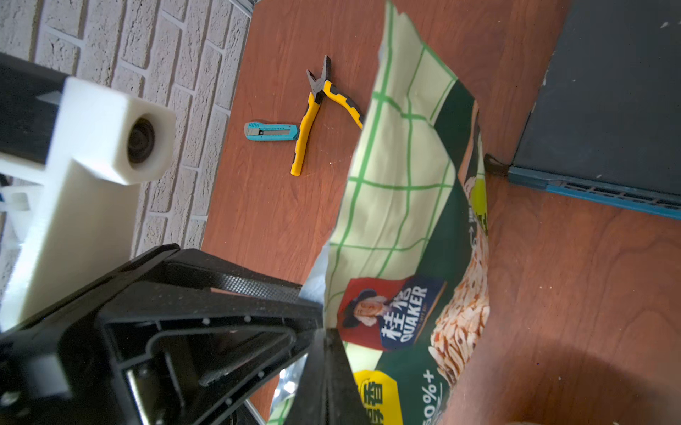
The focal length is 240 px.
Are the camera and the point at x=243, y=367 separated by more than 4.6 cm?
Yes.
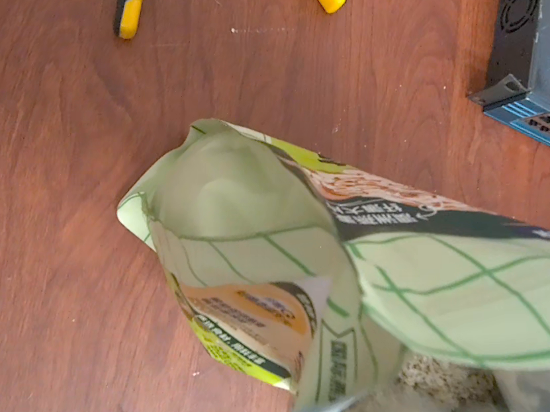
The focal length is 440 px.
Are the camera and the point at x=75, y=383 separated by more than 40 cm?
No.
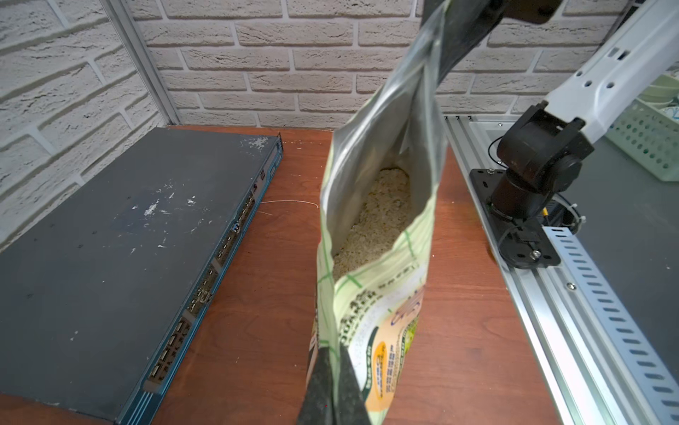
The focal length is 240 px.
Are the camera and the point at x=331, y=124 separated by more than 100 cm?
No.
